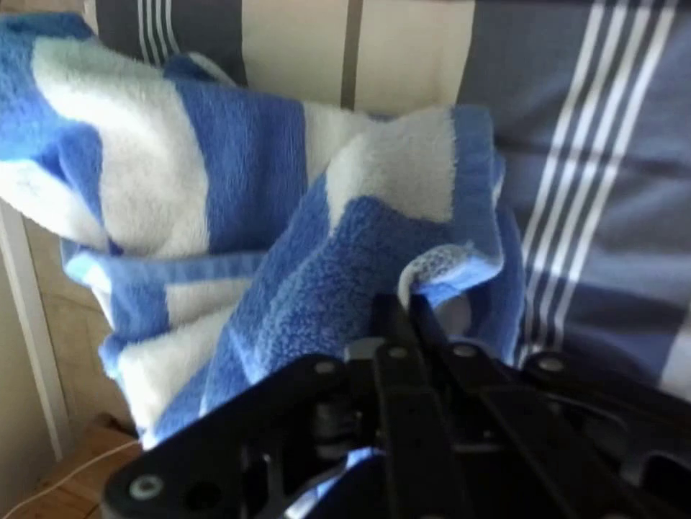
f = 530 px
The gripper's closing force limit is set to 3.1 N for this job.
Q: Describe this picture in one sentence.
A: A black gripper is at a crumpled blue and white striped towel lying on dark fabric with pale bands and stripes.
Q: i need the depth for the spot at <216, 246>
I need it in m.
A: roughly 0.315 meters
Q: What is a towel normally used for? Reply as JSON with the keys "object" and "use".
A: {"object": "towel", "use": "drying things"}
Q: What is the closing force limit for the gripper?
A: The closing force limit is 3.1 N.
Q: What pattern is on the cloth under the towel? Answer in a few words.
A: Stripes and wide color bands
Q: Is it the towel at <254, 165> or the spot at <501, 398> that's farther from the camera?
A: the towel at <254, 165>
